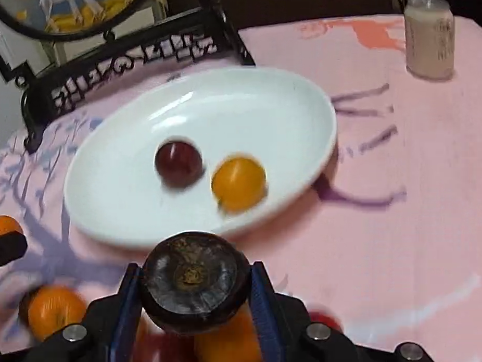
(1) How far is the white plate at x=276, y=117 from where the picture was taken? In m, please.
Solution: ~0.307 m
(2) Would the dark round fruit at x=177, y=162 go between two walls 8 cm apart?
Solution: yes
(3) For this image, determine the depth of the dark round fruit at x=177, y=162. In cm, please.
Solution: ~25.9 cm
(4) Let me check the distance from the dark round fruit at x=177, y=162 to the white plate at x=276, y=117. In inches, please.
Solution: ~4.6 in
